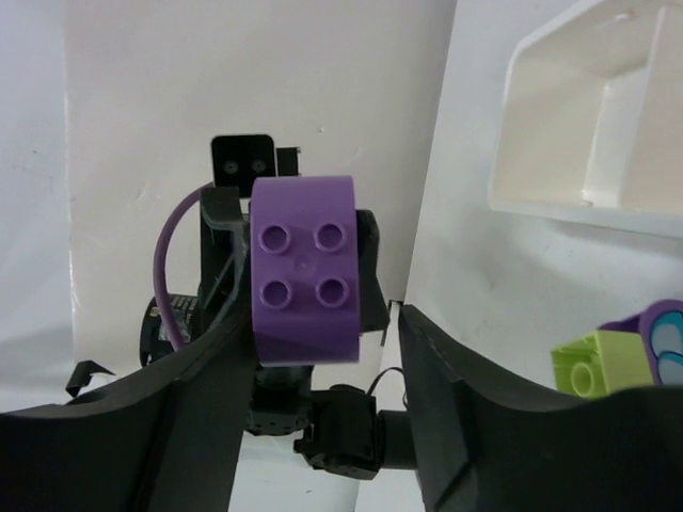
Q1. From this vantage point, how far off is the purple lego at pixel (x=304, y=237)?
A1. ~0.130 metres.

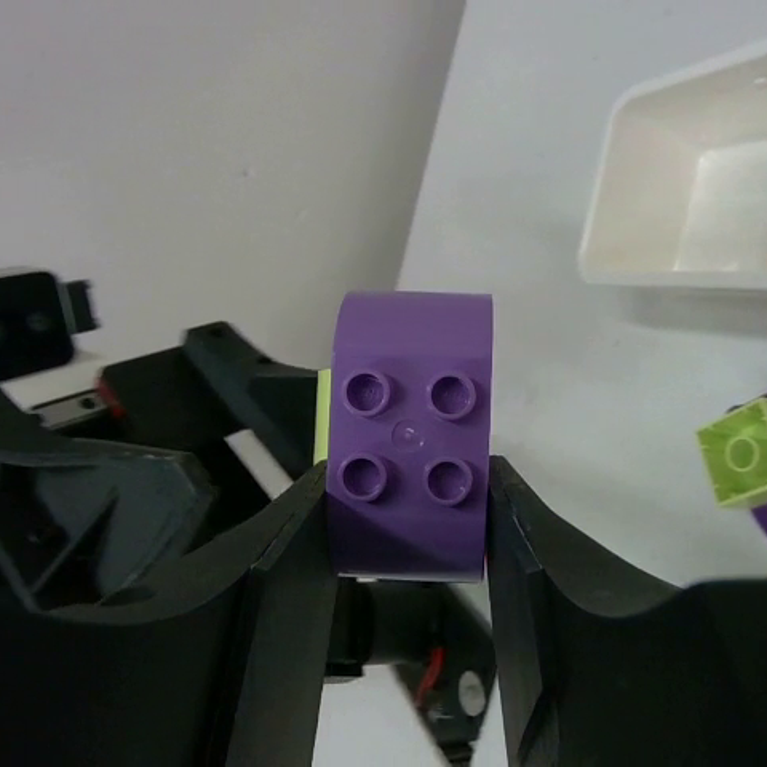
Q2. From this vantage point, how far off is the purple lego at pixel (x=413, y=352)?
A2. ~0.123 metres.

